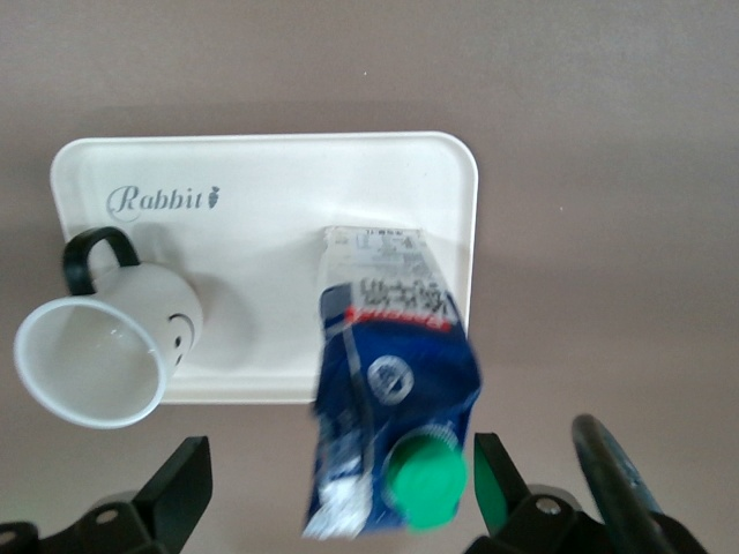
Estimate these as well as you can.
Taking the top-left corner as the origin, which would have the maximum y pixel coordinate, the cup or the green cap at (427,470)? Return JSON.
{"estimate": "the green cap"}
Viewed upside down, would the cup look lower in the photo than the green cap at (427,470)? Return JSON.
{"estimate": "yes"}
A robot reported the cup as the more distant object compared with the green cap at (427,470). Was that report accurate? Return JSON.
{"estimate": "yes"}
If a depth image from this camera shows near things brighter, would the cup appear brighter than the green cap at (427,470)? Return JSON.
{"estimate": "no"}
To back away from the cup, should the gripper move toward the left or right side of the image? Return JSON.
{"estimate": "right"}
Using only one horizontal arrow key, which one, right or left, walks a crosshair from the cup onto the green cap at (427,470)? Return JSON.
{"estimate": "right"}
